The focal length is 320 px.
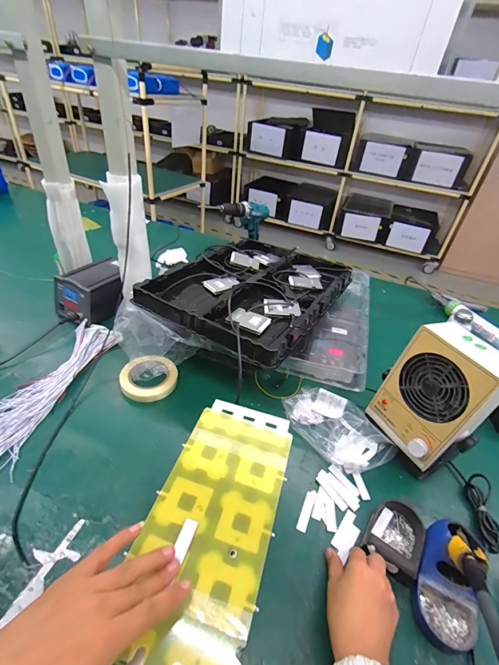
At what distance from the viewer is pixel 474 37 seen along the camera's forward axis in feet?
1.204

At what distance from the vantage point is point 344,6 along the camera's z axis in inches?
15.66

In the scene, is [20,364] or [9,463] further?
[20,364]

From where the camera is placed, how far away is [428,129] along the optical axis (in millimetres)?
2195

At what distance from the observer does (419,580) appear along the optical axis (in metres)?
0.449

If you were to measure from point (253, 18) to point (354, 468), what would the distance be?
2.323 feet

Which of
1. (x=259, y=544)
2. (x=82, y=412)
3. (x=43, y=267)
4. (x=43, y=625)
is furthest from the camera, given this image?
(x=43, y=267)

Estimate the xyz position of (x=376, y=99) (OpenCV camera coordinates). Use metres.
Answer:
(0.872, -1.601, 2.231)

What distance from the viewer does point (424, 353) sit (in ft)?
1.770

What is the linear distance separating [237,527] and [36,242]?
152.3 cm

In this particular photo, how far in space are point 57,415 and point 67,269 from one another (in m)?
0.411

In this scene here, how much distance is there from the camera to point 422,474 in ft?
1.891

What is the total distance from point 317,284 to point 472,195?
86.03 inches

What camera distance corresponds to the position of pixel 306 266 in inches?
35.75

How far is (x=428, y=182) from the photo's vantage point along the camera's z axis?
2.350m

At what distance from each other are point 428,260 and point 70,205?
2.599m

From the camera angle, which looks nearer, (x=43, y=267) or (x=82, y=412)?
(x=82, y=412)

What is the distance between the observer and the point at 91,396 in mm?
653

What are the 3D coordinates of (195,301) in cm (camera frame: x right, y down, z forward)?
(-12.0, -6.8, 72.5)

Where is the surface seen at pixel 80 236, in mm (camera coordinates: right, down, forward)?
(-428, -242, 820)

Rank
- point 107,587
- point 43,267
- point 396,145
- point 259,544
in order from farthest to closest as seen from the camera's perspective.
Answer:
point 396,145 > point 43,267 > point 259,544 > point 107,587

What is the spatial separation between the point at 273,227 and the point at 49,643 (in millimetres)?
2811

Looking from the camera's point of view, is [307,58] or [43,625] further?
[307,58]
